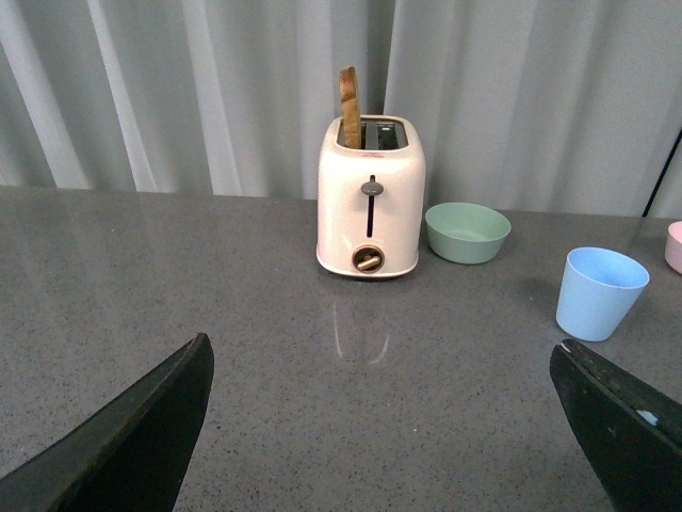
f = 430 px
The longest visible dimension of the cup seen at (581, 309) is 10.3 centimetres.
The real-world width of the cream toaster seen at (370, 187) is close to 12.2 centimetres.
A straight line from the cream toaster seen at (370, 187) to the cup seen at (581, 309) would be 26.1 centimetres long.
